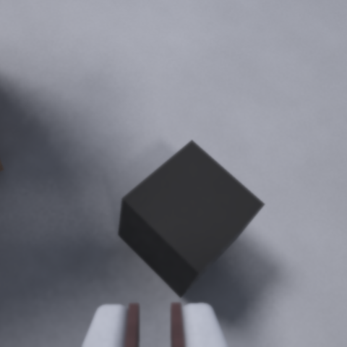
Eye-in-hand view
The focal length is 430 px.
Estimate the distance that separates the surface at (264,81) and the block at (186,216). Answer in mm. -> 81 mm
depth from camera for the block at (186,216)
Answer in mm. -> 105 mm
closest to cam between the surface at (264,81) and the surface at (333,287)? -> The surface at (333,287)
